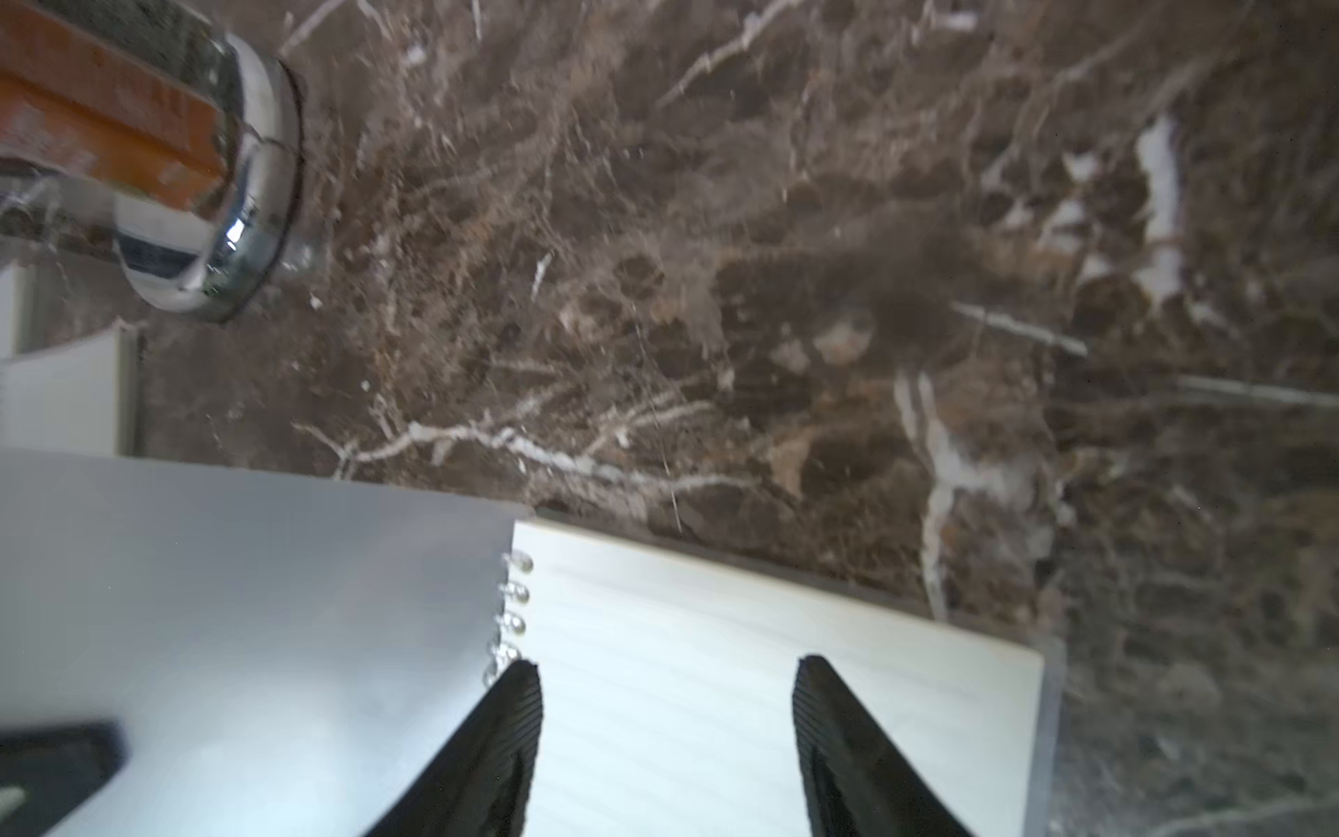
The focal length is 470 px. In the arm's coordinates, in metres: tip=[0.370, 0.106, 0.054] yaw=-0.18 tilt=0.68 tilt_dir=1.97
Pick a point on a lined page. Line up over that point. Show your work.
Lined page: at (667, 640)
Where the gripper would land: (729, 618)
Offset right in the image ≈ -0.020 m
Offset up in the image ≈ -0.008 m
Image right, in the arm's axes = (cos(yaw), sin(yaw)) = (cos(-0.18), sin(-0.18)) = (0.984, -0.179)
Image up, in the arm's axes = (-sin(yaw), cos(yaw)) = (0.179, 0.984)
Move = offset right × image right + offset up × image up = -0.020 × (0.984, -0.179) + (-0.008) × (0.179, 0.984) = (-0.021, -0.004) m
New position = tip + move = (0.370, 0.106) + (-0.021, -0.004) = (0.349, 0.102) m
Distance to move = √((-0.021)² + (-0.004)²) = 0.021 m
Already lined up (within 0.02 m)? 0.021 ≥ 0.02, so no
